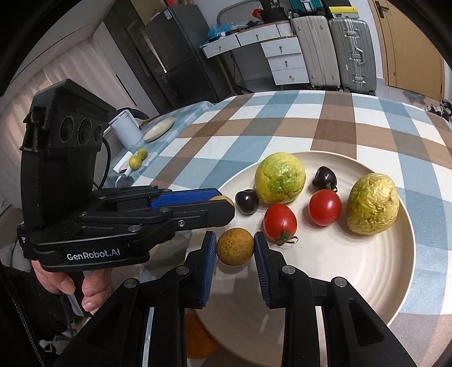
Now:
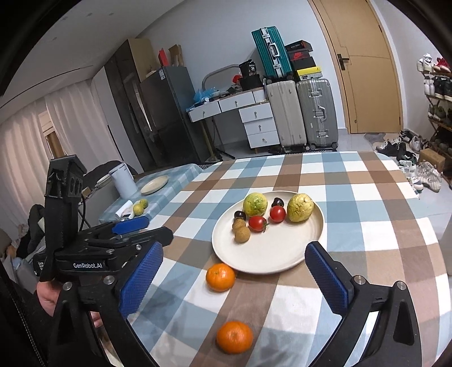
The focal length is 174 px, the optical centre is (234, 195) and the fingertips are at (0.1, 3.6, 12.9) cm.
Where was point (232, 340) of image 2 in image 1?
out of view
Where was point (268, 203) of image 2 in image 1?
[306, 176]
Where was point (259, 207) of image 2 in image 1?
[288, 189]
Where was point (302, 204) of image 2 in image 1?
[386, 207]
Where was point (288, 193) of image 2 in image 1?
[342, 160]
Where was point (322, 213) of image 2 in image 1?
[412, 228]
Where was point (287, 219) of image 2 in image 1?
[342, 222]
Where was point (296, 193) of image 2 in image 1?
[360, 163]
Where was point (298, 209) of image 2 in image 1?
[375, 217]
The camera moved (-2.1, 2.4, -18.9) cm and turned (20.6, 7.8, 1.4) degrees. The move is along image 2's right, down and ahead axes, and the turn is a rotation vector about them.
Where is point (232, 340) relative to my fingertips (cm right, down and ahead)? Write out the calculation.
Same point in image 1: out of view, so can't triangulate
Depth ≈ 14.0 cm
Right of the camera ≈ -0.1 cm
Down from the camera ≈ 15.8 cm
From the fingertips = (right, down, depth) - fingertips = (-0.1, 15.8, 14.0) - (0.1, 3.6, 12.9) = (-0.2, 12.2, 1.1) cm
Between the fingers? no
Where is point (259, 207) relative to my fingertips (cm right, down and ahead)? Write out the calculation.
Same point in image 1: (288, 189)
Lens distortion: small
Corrected for the turn = (288, 189) rotated by (-20.6, -7.8, -1.4) degrees = (265, 252)
Shift in y = 252 - 207 = 45 px
Pixels from centre = 252 - 195 = 57 px
Depth = (focal length * move down - pixels from centre * move ahead) / shift = (174 * 2.4 - 57 * (-18.9)) / 45 = (417.6 - (-1077.3)) / 45 = 1494.9 / 45 = 33.2 cm
Right of the camera = (x - centre x) * depth / focal length = (259 - 234) * 33.2 / 174 = 4.8 cm
Down from the camera = (y - centre y) * depth / focal length = (207 - 195) * 33.2 / 174 = 2.3 cm
From the fingertips = (right, down, depth) - fingertips = (4.8, 2.3, 33.2) - (0.1, 3.6, 12.9) = (4.7, -1.3, 20.3) cm
Between the fingers? no
